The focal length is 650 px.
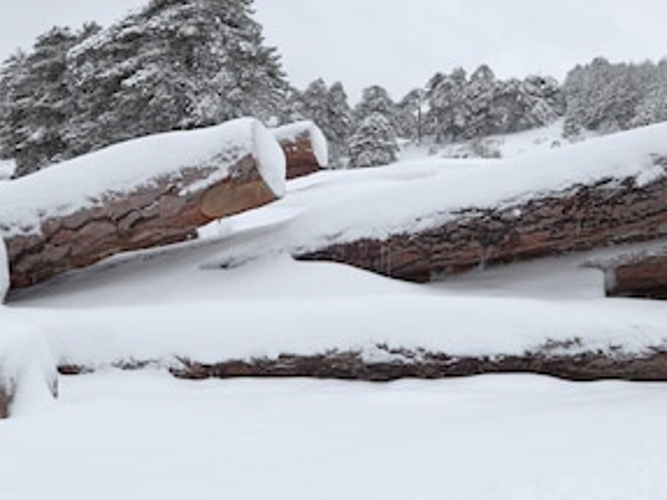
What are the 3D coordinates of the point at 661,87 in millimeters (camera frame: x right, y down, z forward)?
(25357, -12501, 46239)

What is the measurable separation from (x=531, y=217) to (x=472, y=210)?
514 millimetres

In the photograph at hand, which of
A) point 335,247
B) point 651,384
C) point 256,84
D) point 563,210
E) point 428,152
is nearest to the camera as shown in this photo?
point 651,384

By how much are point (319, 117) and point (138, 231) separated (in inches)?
1212

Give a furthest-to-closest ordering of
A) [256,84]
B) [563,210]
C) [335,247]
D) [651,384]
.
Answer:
[256,84], [335,247], [563,210], [651,384]

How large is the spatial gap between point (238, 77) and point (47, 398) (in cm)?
1413

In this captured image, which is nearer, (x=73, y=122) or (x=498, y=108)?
(x=73, y=122)

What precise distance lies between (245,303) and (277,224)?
1.72 metres

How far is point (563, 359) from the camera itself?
4632 millimetres

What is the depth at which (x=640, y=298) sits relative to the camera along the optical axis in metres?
5.41

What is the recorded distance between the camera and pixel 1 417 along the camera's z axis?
4423 millimetres

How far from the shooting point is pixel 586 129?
145 feet

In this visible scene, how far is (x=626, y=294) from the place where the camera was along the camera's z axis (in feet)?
18.3

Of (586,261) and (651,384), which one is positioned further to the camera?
(586,261)

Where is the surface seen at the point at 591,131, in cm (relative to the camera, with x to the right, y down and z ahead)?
(1847, -841, 4383)

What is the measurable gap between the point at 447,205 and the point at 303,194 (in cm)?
834

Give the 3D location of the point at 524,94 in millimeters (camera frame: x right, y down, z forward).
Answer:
(14560, -11839, 47331)

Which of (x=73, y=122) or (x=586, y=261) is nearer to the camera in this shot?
(x=586, y=261)

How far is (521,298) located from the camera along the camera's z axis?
16.8ft

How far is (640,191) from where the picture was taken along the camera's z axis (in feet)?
16.5

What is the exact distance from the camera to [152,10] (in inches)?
684

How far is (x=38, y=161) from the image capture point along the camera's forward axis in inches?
831

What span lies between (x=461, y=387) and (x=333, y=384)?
2.94 feet
